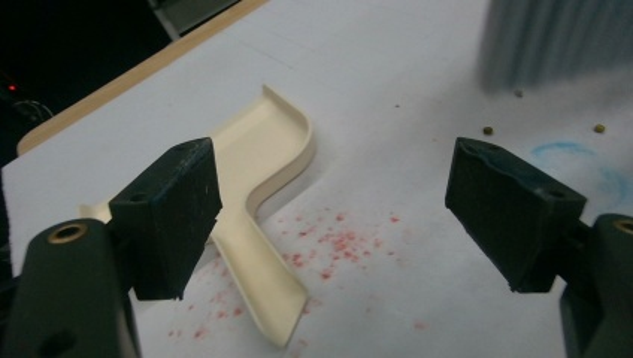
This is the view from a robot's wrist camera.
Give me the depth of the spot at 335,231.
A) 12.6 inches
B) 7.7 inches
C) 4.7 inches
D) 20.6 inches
B
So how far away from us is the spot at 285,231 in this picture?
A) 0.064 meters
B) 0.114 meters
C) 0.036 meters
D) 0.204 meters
D
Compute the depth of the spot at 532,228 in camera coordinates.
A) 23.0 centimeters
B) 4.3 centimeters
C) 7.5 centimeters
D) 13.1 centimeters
C
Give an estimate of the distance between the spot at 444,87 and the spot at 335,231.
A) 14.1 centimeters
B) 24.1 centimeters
A
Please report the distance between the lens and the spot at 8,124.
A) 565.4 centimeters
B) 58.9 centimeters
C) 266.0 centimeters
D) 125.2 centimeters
D
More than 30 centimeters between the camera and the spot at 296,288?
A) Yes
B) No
B
